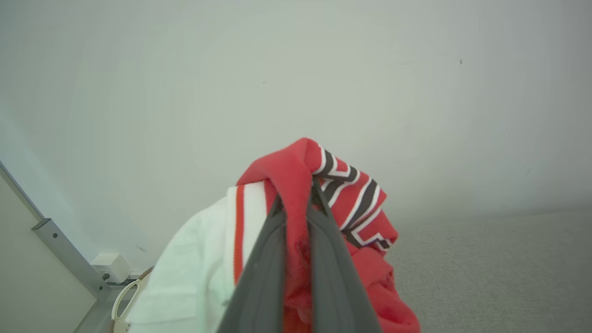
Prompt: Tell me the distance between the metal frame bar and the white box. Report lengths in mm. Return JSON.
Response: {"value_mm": 117}

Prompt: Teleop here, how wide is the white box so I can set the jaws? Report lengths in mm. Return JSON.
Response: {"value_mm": 102}

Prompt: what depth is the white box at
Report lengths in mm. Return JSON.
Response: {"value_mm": 608}

